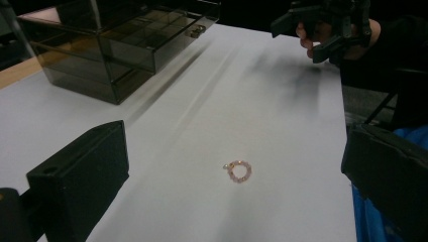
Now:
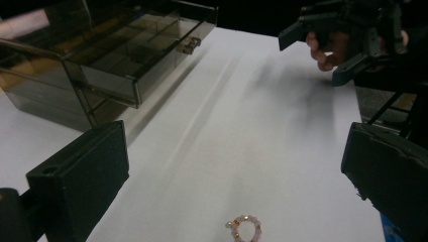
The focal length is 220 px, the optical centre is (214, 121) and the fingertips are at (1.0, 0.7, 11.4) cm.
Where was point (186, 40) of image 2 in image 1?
[193, 27]
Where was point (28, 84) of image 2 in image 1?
[64, 61]
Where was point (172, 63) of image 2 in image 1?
[182, 43]
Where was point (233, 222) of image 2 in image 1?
[229, 165]
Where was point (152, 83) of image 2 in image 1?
[166, 59]
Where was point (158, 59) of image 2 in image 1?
[172, 38]
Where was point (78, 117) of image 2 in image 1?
[104, 87]
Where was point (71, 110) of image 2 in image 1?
[98, 80]
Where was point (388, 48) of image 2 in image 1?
[358, 32]
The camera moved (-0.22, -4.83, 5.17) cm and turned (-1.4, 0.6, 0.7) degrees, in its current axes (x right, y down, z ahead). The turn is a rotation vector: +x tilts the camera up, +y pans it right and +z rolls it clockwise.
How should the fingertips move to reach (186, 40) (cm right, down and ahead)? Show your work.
Match in image 1: (193, 27)
Lens distortion: small, but the point shifts too little to triangulate reliably
Estimated depth ≈ 26.3 cm
Right of the camera = (x - centre x) · depth / focal length = (186 - 214) · 26.3 / 220 = -3.3 cm
Down from the camera = (y - centre y) · depth / focal length = (40 - 121) · 26.3 / 220 = -9.7 cm
From the fingertips = (right, down, depth) - fingertips = (-3.3, -9.7, 26.3) - (1.0, 0.7, 11.4) = (-4.3, -10.4, 14.9) cm
Between the fingers? no
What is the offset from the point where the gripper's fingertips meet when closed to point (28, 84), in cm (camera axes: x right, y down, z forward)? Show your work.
Match in image 1: (64, 61)
Lens distortion: small
Without the rotation = (64, 61) rotated by (1.4, -0.6, -0.7) degrees = (59, 57)
Shift in x = 59 - 28 = 31 px
Pixels from centre = 59 - 214 = -155 px
Depth = (focal length · move right - pixels from centre · move ahead) / shift = (220 · (-0.22) - (-155) · 5.17) / 31 = (-48.4 - (-801.35)) / 31 = 752.95 / 31 = 24.3 cm
Right of the camera ≈ -20.7 cm
Down from the camera ≈ -4.2 cm
From the fingertips = (right, down, depth) - fingertips = (-20.7, -4.2, 24.3) - (1.0, 0.7, 11.4) = (-21.7, -4.9, 12.9) cm
Between the fingers? no
